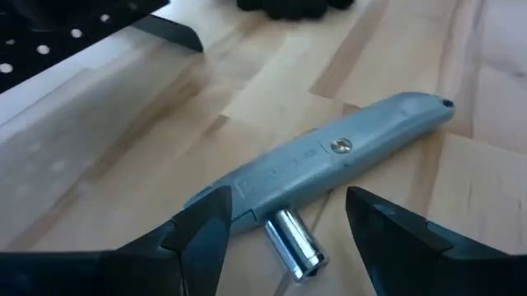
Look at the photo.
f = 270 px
Looking through the camera, the grey metal utility knife near 346,152 is about 5.0 inches away.
In the eye-in-hand camera, the up/down gap between the gripper's aim and the grey metal utility knife near 346,152 is 0.4 inches up.
